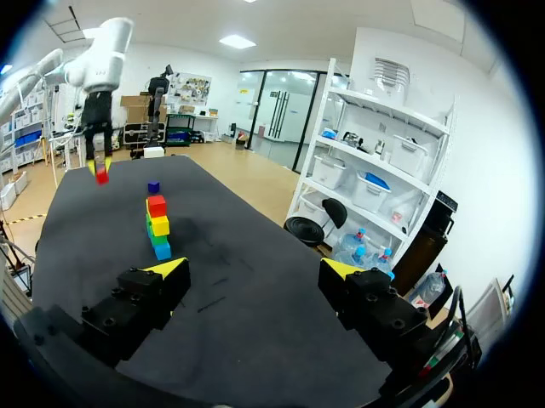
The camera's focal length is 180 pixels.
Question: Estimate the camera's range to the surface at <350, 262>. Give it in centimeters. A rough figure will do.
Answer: Approximately 96 cm

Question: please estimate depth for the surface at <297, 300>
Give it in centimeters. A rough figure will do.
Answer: Approximately 31 cm

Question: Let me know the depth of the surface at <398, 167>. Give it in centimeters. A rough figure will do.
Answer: Approximately 101 cm

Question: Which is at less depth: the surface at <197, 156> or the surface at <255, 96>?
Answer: The surface at <197, 156>

